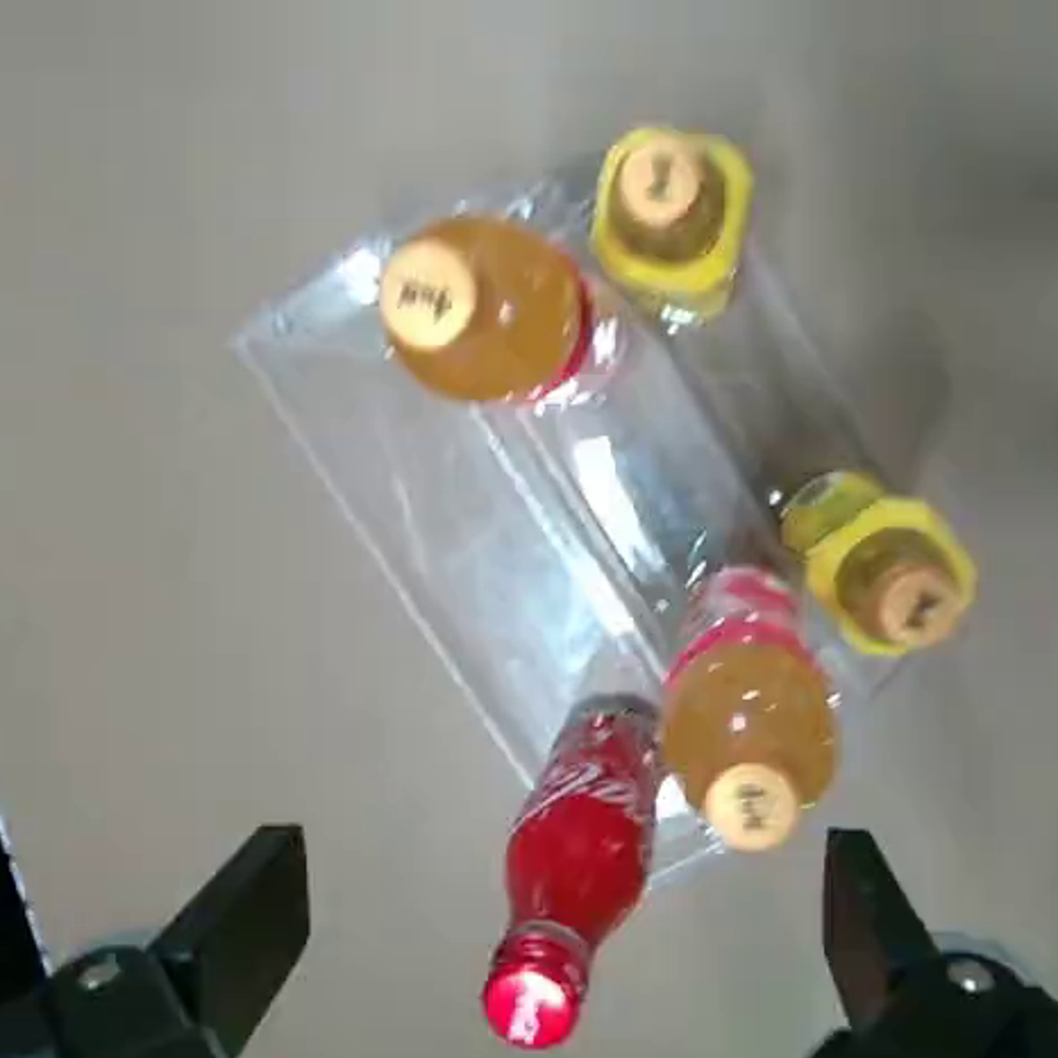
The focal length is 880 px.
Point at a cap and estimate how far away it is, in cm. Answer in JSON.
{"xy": [748, 807], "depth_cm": 26.6}
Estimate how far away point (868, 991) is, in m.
0.111
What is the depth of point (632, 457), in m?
0.547
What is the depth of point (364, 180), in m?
0.535
